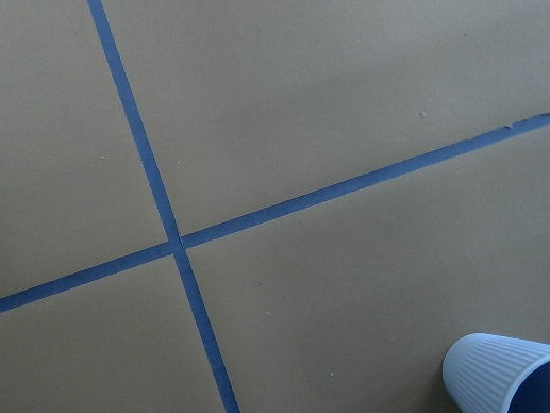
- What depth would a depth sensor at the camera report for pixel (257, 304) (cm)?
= 36.4
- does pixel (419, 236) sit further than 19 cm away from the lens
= yep
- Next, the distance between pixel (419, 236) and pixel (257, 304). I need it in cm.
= 13.1
